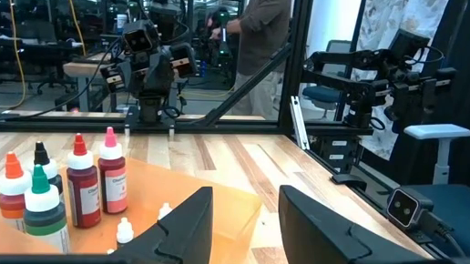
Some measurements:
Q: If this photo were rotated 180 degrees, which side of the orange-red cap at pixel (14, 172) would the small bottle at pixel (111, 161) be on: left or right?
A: Left
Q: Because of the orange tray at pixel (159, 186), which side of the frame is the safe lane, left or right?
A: Right
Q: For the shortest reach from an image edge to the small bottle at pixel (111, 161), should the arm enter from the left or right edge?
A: Left
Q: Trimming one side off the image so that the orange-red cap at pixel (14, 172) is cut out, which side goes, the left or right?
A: Left
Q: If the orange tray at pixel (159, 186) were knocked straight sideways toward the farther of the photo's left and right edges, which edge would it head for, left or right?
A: Right
